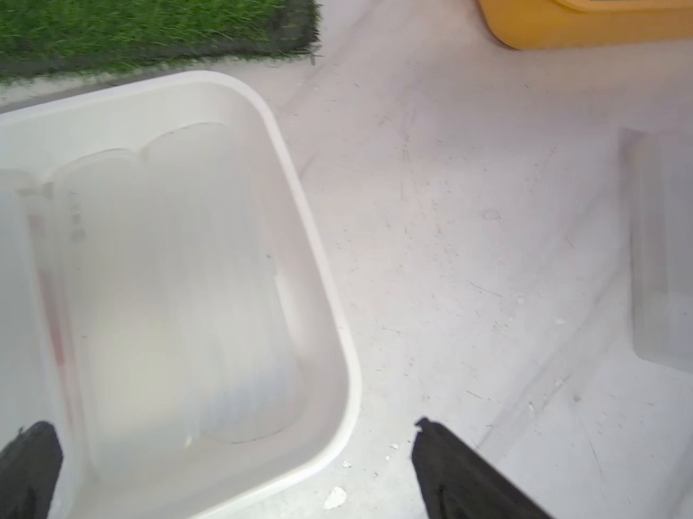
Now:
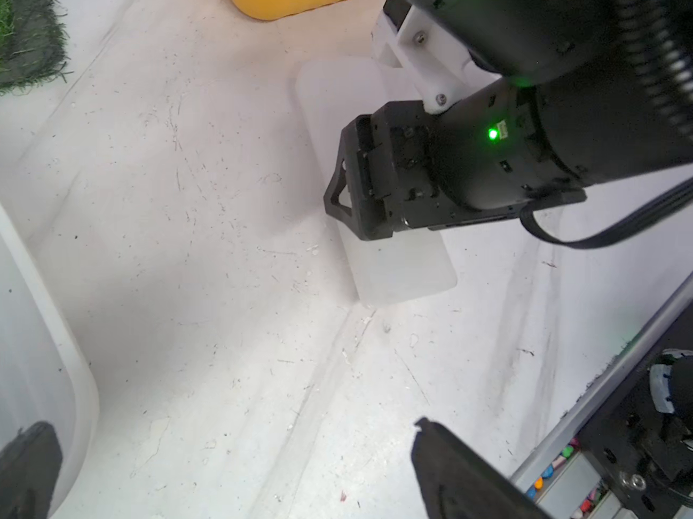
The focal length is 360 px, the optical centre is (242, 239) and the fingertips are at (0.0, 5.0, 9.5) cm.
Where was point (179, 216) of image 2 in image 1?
[398, 225]
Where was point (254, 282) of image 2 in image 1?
[457, 310]
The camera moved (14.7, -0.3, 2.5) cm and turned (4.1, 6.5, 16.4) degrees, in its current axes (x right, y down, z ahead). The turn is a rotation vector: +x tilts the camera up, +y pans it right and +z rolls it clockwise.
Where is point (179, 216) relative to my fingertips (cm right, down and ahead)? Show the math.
Same point in image 1: (398, 225)
Lens distortion: small
Without the rotation = (398, 225) rotated by (-4.1, -6.5, -16.4) degrees = (345, 215)
Parallax in x = 345 - 179 = 166 px
Pixels from centre = 345 - 242 = 103 px
Depth = (focal length * move right - pixels from centre * move ahead) / parallax = (360 * 14.7 - 103 * 2.5) / 166 = (5292 - 257.5) / 166 = 5034.5 / 166 = 30.3 cm
Right of the camera = (x - centre x) * depth / focal length = (179 - 242) * 30.3 / 360 = -5.3 cm
Down from the camera = (y - centre y) * depth / focal length = (216 - 239) * 30.3 / 360 = -1.9 cm
Offset = (right, down, depth) - fingertips = (-5.3, -1.9, 30.3) - (0.0, 5.0, 9.5) = (-5.3, -6.9, 20.8) cm
If I closed now, would that point be between the fingertips? no
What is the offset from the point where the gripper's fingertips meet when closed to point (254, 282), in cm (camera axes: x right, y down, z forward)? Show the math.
Same point in image 1: (457, 310)
Lens distortion: small
Without the rotation = (457, 310) rotated by (-4.1, -6.5, -16.4) degrees = (421, 276)
Parallax in x = 421 - 254 = 167 px
Pixels from centre = 421 - 242 = 179 px
Depth = (focal length * move right - pixels from centre * move ahead) / parallax = (360 * 14.7 - 179 * 2.5) / 167 = (5292 - 447.5) / 167 = 4844.5 / 167 = 29.0 cm
Right of the camera ≈ 0.9 cm
Down from the camera ≈ 3.2 cm
Offset = (right, down, depth) - fingertips = (0.9, 3.2, 29.0) - (0.0, 5.0, 9.5) = (0.9, -1.8, 19.5) cm
If I closed now, would that point be between the fingertips? no
